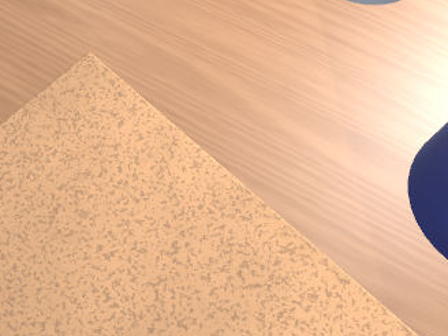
Camera-to-point at <74, 189> range in cm? No need to be exact. Write numbers in words.
=> Nineteen centimetres
Work out whether the point at <413, 104> or the point at <239, 209> is the more distant one.
=> The point at <413, 104>
Let me know the depth of the point at <96, 212>. Give it in cm. No need to be exact. Write numbers in words.
=> Nineteen centimetres
How far is the point at <438, 257> from where the picture was taken in cm? No need to be exact. Write numbers in words.
=> Twenty-three centimetres
Can you estimate how far the point at <354, 320> is from the point at <239, 209> in cm? No need to be exact. Write numbers in words.
=> Five centimetres
How far apart, point to point, are the point at <438, 257> and the point at <413, 104> in cm? No need to be exact. Write numbers in words.
=> Seven centimetres
